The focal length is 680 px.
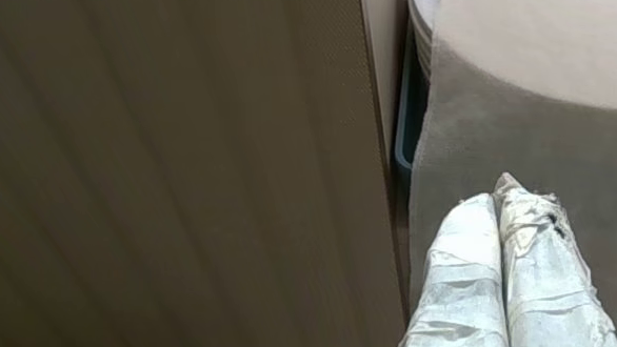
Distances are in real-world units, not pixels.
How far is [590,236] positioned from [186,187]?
0.738ft

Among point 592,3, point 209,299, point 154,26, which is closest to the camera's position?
point 154,26

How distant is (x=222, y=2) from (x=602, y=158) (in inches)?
7.96

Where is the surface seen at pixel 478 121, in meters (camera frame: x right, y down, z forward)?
(0.091, -0.028, 0.354)

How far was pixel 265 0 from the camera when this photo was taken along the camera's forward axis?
0.946 feet

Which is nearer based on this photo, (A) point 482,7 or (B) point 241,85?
(B) point 241,85

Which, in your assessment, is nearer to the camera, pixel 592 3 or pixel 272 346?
pixel 592 3

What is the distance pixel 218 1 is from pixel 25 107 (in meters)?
0.12

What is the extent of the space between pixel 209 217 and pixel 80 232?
82 mm

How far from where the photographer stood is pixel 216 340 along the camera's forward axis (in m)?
0.48

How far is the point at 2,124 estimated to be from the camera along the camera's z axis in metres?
0.37

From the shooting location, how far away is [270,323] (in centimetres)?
45.5

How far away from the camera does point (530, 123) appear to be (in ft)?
1.14

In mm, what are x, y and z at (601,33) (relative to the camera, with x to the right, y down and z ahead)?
(167, -82, 372)

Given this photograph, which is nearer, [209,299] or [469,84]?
[469,84]

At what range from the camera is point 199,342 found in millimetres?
485

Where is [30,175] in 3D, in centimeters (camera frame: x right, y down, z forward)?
(-14.2, 0.2, 39.1)

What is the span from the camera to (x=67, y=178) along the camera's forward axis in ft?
1.27

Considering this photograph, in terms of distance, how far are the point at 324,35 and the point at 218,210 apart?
131 mm

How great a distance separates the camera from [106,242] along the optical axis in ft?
1.38

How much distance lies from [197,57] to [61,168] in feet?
0.37

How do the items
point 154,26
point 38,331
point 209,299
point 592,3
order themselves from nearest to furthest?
point 154,26 < point 592,3 < point 209,299 < point 38,331

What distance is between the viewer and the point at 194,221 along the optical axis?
39.4 cm
